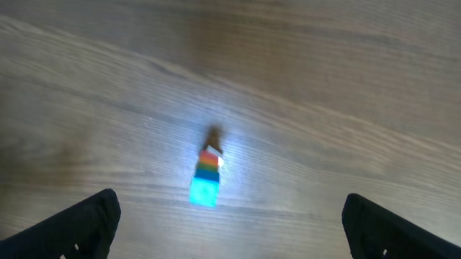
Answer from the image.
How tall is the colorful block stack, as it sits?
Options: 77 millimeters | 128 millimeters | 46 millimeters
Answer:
128 millimeters
